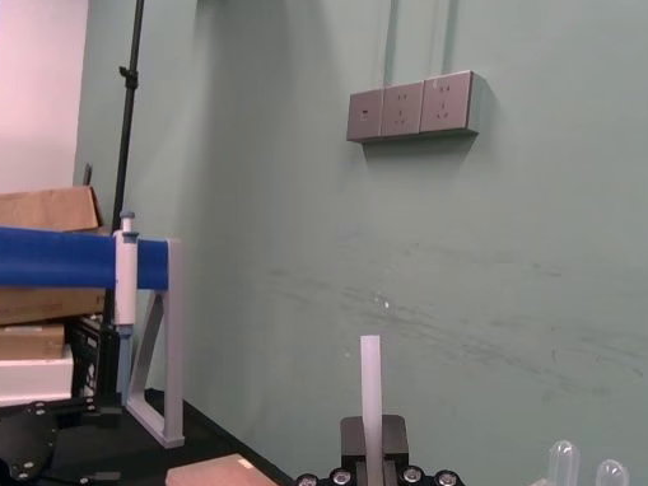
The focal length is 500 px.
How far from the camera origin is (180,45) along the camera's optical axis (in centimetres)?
162.3

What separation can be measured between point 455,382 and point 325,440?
0.34 meters

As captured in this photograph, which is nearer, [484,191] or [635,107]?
[635,107]

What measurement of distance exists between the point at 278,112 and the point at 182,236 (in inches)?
21.55

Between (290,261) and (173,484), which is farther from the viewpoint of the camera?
(290,261)

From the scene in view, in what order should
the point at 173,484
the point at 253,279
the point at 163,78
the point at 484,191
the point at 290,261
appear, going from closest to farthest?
the point at 173,484, the point at 484,191, the point at 290,261, the point at 253,279, the point at 163,78

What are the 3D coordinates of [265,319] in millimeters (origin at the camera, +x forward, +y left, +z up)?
(1160, 134, -178)

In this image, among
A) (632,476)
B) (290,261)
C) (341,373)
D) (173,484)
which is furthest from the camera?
(290,261)

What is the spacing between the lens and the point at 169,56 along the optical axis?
167.3 centimetres

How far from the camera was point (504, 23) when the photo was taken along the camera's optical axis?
0.73 metres

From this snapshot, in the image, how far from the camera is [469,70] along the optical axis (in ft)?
2.55

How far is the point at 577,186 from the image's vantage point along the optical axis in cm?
63.8

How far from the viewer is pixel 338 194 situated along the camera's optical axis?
1.00 metres

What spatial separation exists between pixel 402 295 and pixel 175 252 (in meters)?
0.38

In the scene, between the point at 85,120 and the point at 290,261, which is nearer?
the point at 290,261

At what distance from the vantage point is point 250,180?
4.100 feet

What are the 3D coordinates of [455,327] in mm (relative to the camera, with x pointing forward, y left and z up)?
(768, -204, -131)

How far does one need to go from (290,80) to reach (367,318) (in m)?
0.57

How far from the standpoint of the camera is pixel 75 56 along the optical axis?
2401mm

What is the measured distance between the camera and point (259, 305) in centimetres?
118.7

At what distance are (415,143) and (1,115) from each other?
84.26 inches

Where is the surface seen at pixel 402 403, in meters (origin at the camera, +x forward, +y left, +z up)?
(0.837, -0.134, -0.272)

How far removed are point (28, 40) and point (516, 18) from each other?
2.31 metres
